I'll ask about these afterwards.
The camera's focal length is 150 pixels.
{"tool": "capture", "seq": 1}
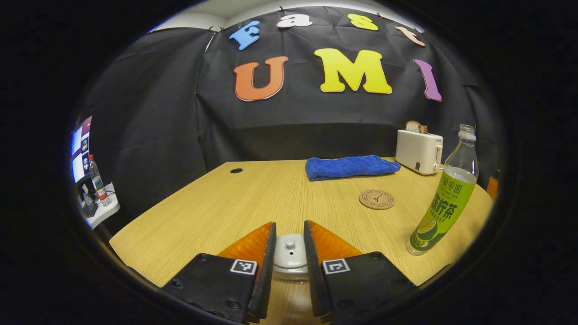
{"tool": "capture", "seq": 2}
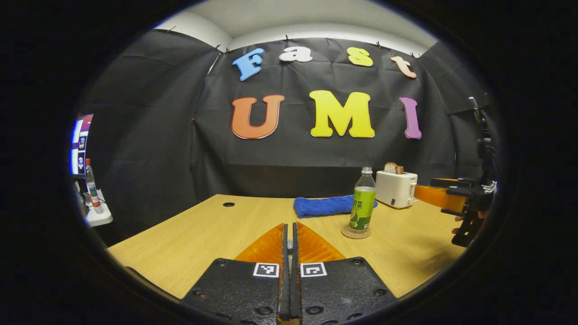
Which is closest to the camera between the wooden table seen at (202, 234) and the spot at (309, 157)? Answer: The wooden table seen at (202, 234) is nearer.
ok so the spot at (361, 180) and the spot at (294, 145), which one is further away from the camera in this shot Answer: That would be the spot at (294, 145).
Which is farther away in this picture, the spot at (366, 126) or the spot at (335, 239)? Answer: The spot at (366, 126), it's more distant.
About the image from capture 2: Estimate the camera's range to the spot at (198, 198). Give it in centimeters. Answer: Close to 76.8 cm.
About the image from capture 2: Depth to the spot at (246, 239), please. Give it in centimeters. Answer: Estimated at 31.6 cm.
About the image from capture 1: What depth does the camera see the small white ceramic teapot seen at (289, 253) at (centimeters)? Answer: 9.8 cm.
